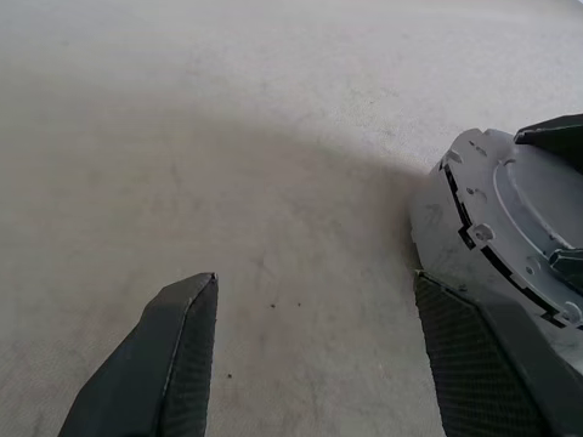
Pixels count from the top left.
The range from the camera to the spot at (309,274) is 17cm.
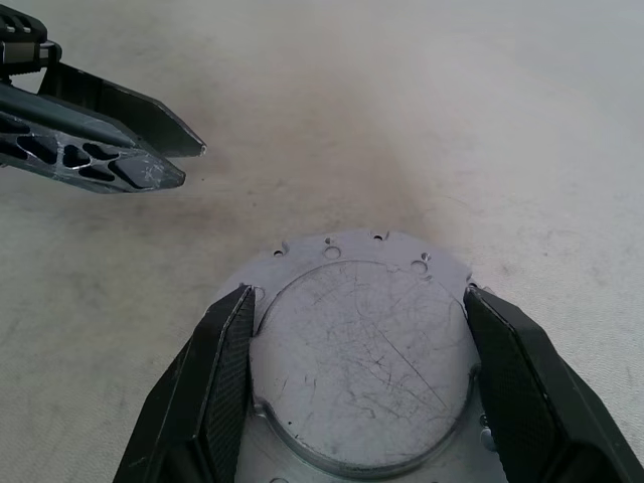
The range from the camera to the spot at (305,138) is 18cm.
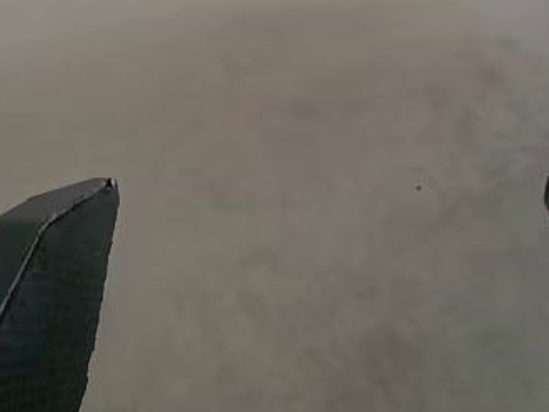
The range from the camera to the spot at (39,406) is 7cm.
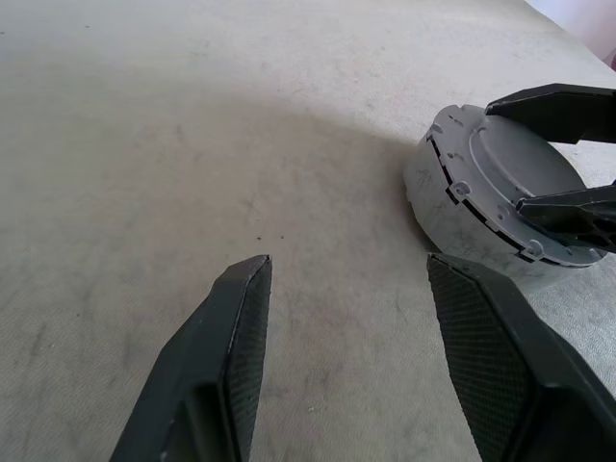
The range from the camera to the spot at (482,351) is 7cm.
